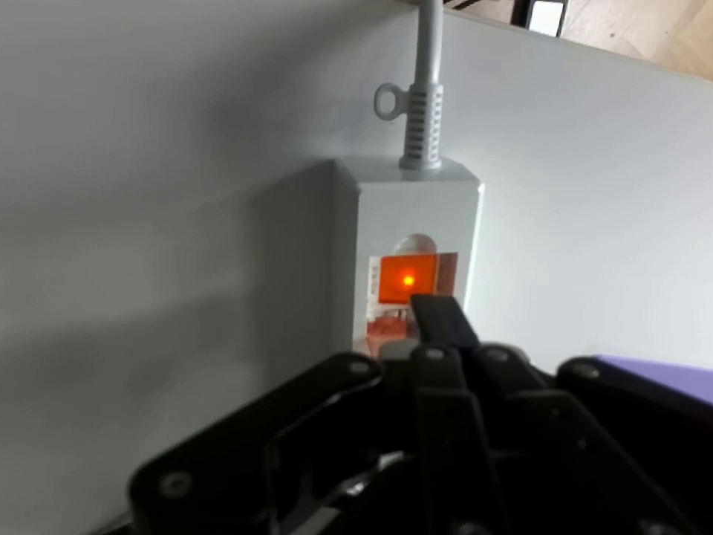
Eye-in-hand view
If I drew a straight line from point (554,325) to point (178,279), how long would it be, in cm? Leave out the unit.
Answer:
17.8
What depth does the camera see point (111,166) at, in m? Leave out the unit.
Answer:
0.200
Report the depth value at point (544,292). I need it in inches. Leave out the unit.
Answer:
10.3
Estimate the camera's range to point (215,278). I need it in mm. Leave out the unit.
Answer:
225
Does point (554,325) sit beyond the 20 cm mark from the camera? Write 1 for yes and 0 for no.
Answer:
1
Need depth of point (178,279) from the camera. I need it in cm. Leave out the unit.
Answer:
22.3
